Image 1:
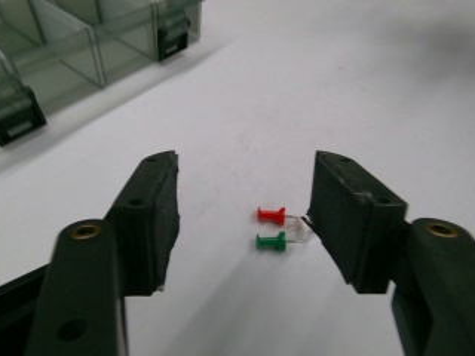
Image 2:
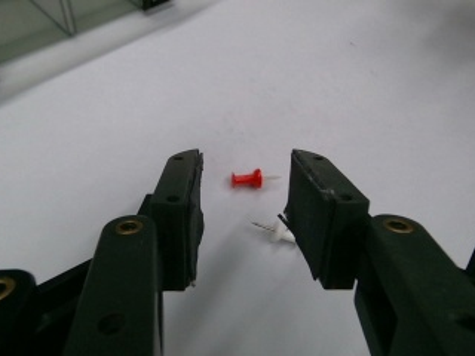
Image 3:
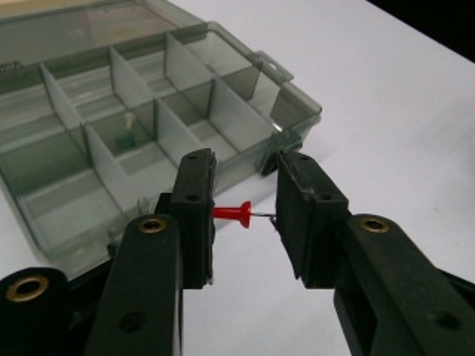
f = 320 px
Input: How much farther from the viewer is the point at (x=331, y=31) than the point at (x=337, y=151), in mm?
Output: 126 millimeters.
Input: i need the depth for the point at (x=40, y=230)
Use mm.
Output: 176 millimeters.
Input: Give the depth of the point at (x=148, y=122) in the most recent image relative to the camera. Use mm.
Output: 216 millimeters.
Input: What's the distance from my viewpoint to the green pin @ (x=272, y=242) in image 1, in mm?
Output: 149 millimeters.
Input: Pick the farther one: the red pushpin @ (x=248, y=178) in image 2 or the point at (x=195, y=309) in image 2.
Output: The red pushpin @ (x=248, y=178) in image 2.
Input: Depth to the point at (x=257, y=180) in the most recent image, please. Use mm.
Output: 234 millimeters.
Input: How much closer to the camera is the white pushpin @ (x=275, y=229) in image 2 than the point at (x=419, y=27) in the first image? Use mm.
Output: 182 millimeters.
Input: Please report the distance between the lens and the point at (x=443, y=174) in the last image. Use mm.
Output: 282 millimeters.
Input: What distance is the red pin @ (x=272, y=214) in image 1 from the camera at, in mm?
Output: 159 millimeters.
